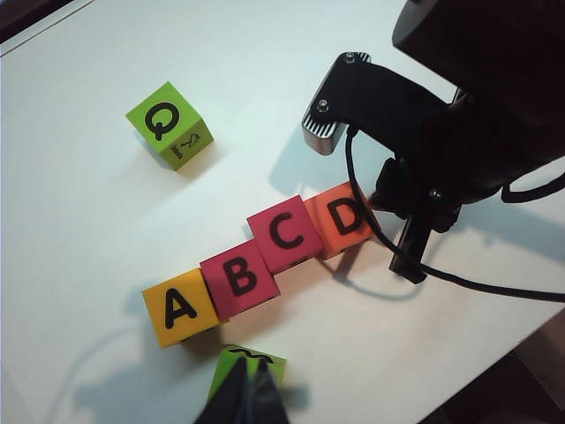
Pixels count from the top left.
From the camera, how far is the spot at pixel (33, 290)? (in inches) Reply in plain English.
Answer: The spot at pixel (33, 290) sits 15.3 in from the camera.
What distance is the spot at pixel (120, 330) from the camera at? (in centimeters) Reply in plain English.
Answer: Seen from the camera, the spot at pixel (120, 330) lies at a depth of 37.6 cm.
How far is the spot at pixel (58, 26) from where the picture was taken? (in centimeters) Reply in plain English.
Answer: The estimated depth of the spot at pixel (58, 26) from the camera is 45.3 cm.
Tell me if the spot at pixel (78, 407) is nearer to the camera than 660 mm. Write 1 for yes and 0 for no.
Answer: 1
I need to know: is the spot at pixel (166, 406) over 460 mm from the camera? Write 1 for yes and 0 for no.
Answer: 0
